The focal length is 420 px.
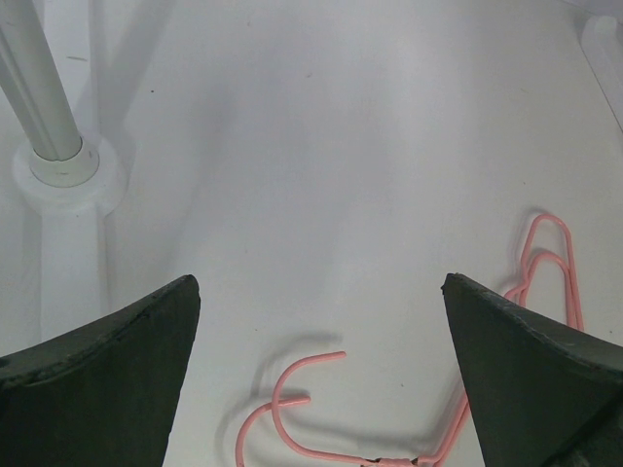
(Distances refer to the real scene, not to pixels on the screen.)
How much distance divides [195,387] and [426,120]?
0.931 ft

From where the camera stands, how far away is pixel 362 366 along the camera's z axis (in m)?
0.266

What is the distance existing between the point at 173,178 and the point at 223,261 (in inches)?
2.77

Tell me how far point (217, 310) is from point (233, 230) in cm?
5.7

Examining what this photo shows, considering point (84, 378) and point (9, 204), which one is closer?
point (84, 378)

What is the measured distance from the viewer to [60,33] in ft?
1.008

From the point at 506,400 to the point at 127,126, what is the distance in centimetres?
29.7

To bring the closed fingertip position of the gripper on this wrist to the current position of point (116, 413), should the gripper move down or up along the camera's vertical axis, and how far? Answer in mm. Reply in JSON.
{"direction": "down", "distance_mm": 20}

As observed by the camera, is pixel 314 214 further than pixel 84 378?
Yes

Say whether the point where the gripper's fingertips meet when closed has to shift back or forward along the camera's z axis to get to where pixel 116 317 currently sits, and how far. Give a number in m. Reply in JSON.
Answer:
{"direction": "back", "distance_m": 0.045}

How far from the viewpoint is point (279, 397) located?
0.249m

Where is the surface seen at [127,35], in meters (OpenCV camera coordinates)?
(-0.148, -0.159, 0.339)

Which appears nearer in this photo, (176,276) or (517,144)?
(176,276)

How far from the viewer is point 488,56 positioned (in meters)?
0.422

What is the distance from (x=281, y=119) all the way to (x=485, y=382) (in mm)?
270

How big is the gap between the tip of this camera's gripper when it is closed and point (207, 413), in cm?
13.7

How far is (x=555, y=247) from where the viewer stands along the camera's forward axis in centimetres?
33.8

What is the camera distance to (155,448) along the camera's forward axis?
0.365 ft

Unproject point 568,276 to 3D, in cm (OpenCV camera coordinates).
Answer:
(20.7, 3.5, 32.7)

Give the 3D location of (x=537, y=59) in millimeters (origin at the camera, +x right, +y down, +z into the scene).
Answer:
(243, -187, 438)

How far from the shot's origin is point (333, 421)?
0.818 feet

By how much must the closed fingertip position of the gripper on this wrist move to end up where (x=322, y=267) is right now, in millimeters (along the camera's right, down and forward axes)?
(4, 5, 140)

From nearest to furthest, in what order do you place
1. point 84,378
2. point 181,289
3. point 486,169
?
point 84,378 → point 181,289 → point 486,169

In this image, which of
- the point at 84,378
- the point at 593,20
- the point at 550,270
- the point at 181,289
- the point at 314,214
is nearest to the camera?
the point at 84,378

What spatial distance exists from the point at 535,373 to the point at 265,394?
0.192 m

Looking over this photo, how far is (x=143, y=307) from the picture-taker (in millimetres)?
111

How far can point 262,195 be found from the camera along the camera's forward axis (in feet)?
0.994
